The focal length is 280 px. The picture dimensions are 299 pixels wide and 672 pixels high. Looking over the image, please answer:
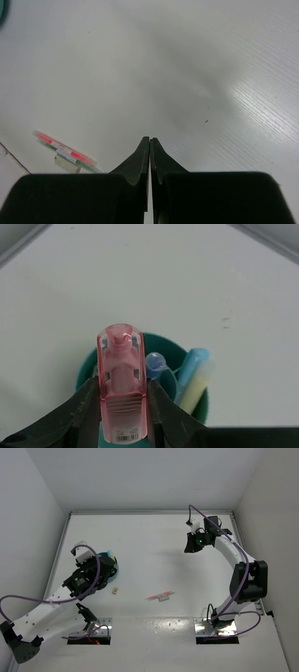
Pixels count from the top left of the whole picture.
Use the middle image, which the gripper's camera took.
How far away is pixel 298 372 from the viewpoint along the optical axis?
18.25 inches

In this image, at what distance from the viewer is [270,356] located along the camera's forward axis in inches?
18.39

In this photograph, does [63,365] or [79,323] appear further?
[79,323]

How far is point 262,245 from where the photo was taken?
1.939 ft

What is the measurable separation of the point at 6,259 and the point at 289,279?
529 mm

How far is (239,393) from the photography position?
0.424 m

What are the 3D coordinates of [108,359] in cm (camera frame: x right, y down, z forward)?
(-2.1, 1.2, 13.9)

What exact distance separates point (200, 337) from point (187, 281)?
0.111m

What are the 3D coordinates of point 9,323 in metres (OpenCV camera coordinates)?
(-0.208, -0.018, 0.403)

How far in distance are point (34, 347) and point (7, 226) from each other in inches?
11.34

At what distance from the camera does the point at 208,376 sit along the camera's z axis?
299 mm

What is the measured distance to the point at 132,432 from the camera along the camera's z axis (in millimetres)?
156

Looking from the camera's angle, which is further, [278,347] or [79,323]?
[278,347]

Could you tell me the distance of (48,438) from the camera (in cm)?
7.2

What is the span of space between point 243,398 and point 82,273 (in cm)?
32.7

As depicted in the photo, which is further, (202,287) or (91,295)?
(202,287)

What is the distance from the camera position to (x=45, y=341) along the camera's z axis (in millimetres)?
402

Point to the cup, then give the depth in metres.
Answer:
[199,410], 0.315 metres
